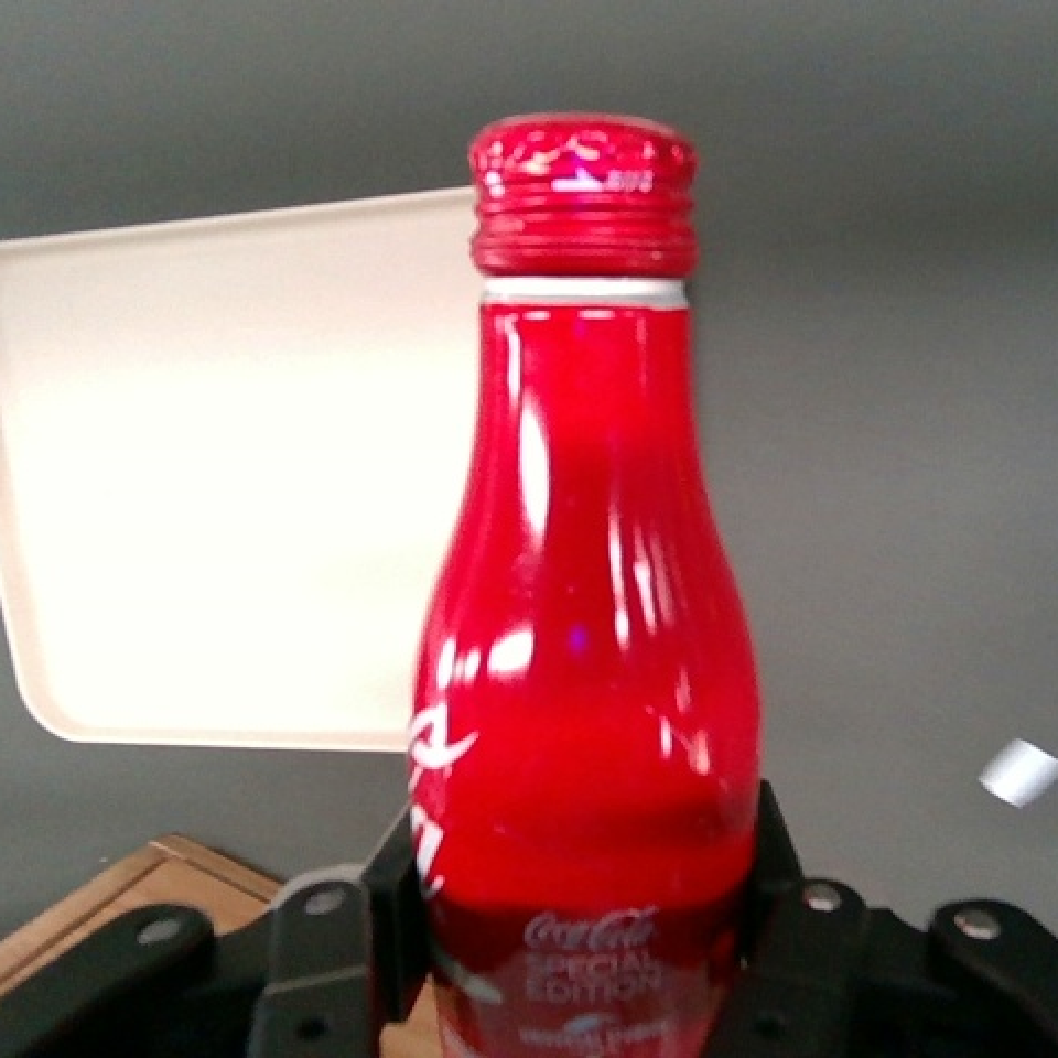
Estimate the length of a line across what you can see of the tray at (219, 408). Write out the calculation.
Actual span ≈ 26.7 cm
Edge pixels: (202, 220), (263, 746)
Span in the image = sqrt((263 - 202)^2 + (746 - 220)^2) = 530 px
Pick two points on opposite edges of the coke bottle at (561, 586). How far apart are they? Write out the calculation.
Actual span ≈ 4.3 cm
Edge pixels: (437, 586), (735, 586)
Span in the image = 735 - 437 = 298 px
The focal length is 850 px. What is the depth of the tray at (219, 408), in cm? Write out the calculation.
Depth = focal length * actual span / span in the image = 850 * 26.7 / 530 = 42.8 cm
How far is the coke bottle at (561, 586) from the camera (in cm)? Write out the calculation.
Depth = focal length * actual span / span in the image = 850 * 4.3 / 298 = 12.3 cm
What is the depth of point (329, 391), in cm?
40.8
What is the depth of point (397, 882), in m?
0.12
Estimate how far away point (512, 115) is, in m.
0.37
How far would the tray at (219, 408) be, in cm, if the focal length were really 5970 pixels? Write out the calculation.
Depth = focal length * actual span / span in the image = 5970 * 26.7 / 530 = 300.8 cm
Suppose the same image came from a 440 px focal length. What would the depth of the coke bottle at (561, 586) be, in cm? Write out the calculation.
Depth = focal length * actual span / span in the image = 440 * 4.3 / 298 = 6.3 cm
